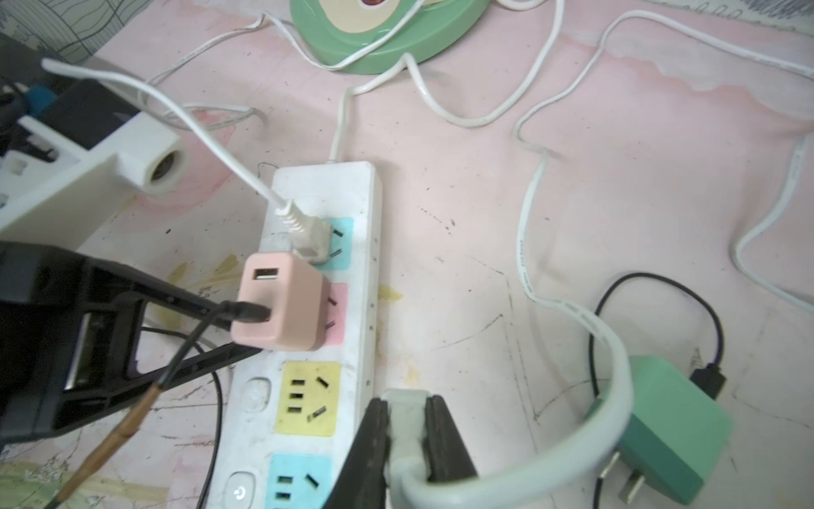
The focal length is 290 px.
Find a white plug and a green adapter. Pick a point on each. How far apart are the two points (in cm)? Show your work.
White plug: pixel (309, 230), depth ≈ 16.7 cm
Green adapter: pixel (679, 426), depth ≈ 13.1 cm
Difference across the image ≈ 20.2 cm
Depth difference = 16.7 - 13.1 = 3.6 cm
Total distance = sqrt(difference across the image^2 + depth difference^2) = sqrt(20.2^2 + 3.6^2) = 20.5 cm
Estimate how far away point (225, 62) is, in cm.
31.4
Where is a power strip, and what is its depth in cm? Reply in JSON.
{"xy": [301, 396], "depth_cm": 16.0}
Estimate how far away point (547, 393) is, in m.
0.166
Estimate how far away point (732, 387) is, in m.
0.156
